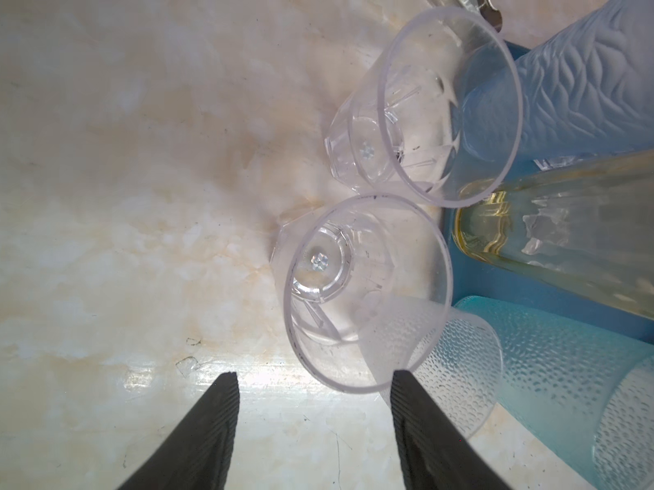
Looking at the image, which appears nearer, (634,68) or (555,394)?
(634,68)

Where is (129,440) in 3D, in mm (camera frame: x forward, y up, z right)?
(169, -114, -124)

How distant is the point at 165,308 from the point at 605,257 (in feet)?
0.796

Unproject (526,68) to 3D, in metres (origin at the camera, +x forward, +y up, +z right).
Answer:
(0.177, 0.105, 0.125)

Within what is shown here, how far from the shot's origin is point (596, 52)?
14.0 cm

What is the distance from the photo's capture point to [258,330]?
19.1 centimetres

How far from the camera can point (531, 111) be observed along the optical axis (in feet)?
0.583

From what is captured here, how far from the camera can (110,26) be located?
14.1 centimetres

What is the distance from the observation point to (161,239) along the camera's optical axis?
0.162 m

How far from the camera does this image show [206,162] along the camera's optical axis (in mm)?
167

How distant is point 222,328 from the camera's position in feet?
0.598

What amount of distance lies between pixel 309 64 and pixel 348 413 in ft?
0.816

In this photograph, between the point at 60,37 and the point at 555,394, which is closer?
the point at 60,37

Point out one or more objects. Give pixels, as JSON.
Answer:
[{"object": "short clear glass", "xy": [366, 292]}]

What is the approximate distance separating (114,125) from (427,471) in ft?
0.661

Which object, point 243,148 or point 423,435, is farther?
point 243,148

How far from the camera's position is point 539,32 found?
0.852 feet

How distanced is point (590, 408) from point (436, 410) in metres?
0.138
